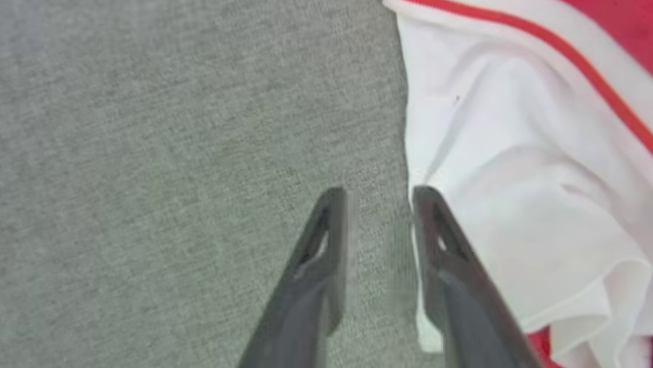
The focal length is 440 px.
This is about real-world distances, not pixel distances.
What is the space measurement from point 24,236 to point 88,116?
45 millimetres

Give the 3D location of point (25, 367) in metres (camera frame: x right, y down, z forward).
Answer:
(-0.101, 0.061, 0.164)

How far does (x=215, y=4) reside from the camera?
0.460 ft

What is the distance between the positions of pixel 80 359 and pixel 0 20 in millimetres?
113

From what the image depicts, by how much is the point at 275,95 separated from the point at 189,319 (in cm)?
8.0

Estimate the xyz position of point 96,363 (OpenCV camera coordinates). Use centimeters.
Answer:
(-7.6, 5.9, 16.2)

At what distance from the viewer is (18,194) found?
0.501 ft

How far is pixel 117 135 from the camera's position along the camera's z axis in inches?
5.84

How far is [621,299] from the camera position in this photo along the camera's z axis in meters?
0.122

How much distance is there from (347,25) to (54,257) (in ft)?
0.402

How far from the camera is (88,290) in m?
0.157

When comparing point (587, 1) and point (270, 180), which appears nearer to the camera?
point (587, 1)

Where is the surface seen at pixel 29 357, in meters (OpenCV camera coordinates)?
(-0.099, 0.058, 0.163)

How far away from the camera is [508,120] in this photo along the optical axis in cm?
12.9

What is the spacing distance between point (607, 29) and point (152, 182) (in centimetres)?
14.7

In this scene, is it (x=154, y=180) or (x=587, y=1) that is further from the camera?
(x=154, y=180)

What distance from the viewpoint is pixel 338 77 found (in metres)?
0.143

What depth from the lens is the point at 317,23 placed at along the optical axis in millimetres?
141

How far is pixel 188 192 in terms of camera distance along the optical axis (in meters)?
0.151

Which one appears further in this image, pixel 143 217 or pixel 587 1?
pixel 143 217

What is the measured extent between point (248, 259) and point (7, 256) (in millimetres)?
78
